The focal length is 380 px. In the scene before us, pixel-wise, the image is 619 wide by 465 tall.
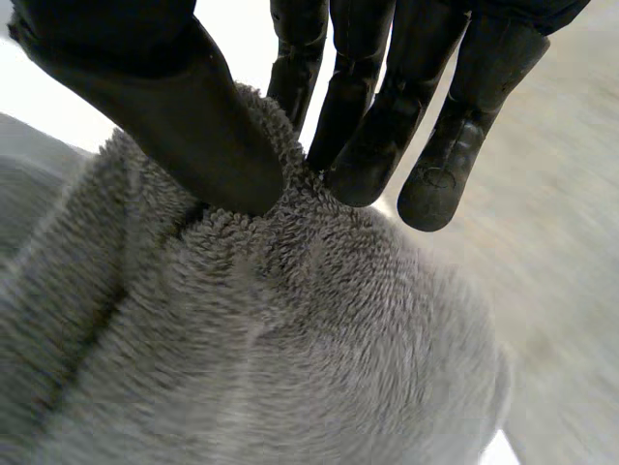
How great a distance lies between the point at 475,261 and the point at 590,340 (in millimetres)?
192

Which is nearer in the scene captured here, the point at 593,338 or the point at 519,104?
the point at 593,338

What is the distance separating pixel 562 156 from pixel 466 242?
0.662 ft

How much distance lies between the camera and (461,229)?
68.0 centimetres

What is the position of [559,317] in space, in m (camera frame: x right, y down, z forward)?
(0.370, 0.128, 0.551)

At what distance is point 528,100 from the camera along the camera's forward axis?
0.67m

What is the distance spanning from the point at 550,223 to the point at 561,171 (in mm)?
87

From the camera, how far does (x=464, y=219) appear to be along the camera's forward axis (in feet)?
2.23

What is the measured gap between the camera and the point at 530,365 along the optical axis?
0.56 metres

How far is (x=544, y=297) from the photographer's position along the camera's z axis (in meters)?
0.57

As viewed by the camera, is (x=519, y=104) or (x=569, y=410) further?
(x=519, y=104)

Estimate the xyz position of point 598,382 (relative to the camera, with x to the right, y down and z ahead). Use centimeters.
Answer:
(39.0, 20.4, 50.4)

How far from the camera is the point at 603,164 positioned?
57.1cm

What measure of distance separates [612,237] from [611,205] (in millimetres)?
48

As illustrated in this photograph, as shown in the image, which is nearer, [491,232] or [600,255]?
[600,255]

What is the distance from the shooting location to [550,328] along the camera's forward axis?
553 mm

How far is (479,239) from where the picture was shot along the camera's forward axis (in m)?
0.66
